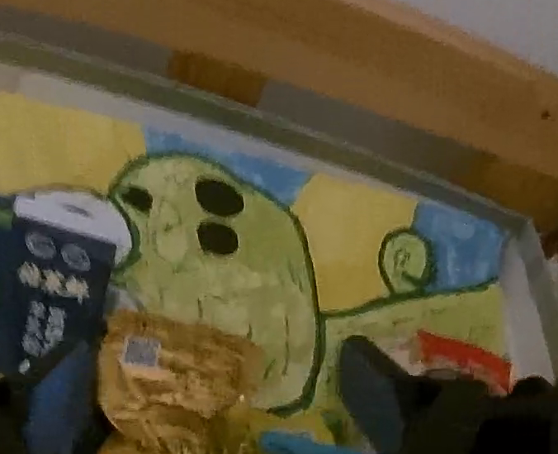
When the painted tray at (531, 262) and the gold pouch at (176, 370) are compared by distance to the camera, the closer is the gold pouch.
Of the dark blue packet at (57, 278) and pixel (261, 291), the more remote from the camera is pixel (261, 291).
The depth of pixel (91, 74) is 27.8 cm.
Along the camera's viewing axis, pixel (247, 3) is 27.0 cm out.
Measured from the camera, pixel (24, 181) is 25.8 cm away.
